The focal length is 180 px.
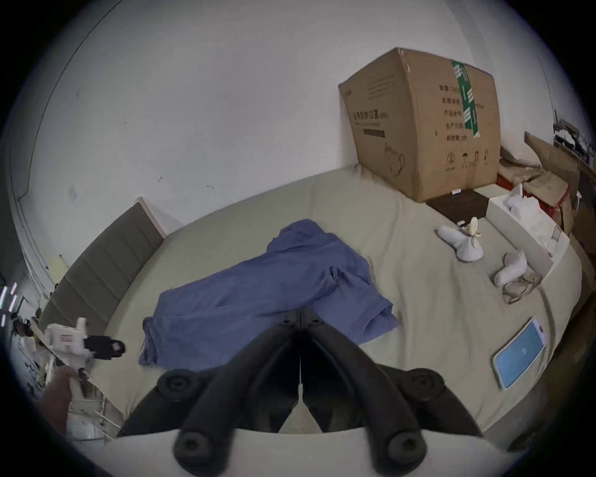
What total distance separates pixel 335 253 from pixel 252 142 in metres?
0.816

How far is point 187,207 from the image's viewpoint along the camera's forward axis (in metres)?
1.061

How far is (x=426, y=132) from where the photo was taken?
356 millimetres

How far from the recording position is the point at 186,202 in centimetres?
103.8

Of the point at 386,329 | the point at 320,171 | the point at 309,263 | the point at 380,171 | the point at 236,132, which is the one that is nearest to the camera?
the point at 386,329

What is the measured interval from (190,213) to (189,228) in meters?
0.138

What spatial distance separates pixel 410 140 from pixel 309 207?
1.423 ft

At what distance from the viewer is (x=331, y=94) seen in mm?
747

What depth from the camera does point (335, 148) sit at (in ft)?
3.059

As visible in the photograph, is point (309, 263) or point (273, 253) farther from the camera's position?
point (273, 253)

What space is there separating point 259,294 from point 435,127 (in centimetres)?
67.6

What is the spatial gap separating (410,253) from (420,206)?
0.223 m

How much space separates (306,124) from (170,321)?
3.519 ft

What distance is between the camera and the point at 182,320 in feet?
1.261

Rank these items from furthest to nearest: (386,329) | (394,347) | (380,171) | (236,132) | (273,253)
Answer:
(236,132) > (380,171) > (273,253) > (386,329) > (394,347)

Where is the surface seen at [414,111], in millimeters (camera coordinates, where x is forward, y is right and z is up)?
(329, 318, 347)

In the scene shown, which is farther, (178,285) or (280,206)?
(280,206)

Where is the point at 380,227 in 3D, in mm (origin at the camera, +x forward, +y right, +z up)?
(449, 227, 30)

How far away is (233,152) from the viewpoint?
0.900m

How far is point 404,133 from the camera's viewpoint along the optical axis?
1.388ft

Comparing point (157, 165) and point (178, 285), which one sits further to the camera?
point (157, 165)

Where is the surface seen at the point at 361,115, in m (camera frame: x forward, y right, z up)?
(0.659, 0.297, 0.573)

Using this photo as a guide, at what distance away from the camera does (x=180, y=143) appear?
2.682 ft
